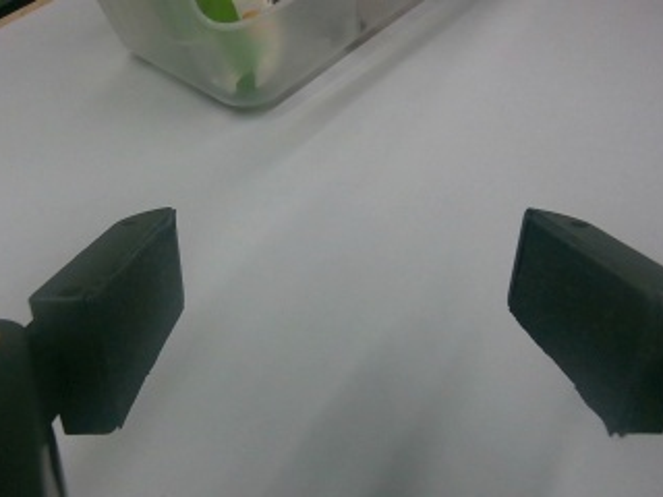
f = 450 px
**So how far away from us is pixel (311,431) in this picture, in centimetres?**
13.6

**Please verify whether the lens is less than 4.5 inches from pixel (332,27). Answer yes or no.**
No

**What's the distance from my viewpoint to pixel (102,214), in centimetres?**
19.9

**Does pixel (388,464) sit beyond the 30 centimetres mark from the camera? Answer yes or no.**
No

